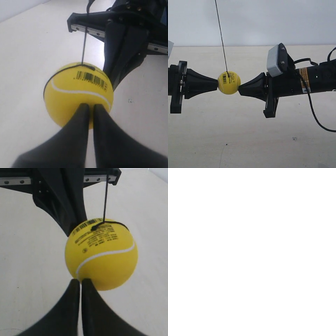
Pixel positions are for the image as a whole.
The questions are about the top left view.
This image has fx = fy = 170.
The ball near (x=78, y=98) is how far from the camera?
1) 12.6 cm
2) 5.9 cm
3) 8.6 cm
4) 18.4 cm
1)
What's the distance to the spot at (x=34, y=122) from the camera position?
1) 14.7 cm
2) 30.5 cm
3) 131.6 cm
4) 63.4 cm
2)
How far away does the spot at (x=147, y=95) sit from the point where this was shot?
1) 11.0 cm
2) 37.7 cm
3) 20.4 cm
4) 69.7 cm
2)
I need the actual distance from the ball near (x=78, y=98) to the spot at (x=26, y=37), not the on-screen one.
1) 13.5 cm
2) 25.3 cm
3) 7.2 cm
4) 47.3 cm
4)
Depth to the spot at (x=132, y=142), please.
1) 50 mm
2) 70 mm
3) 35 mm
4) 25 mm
2)
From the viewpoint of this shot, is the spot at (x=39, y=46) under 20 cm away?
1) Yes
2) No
2)
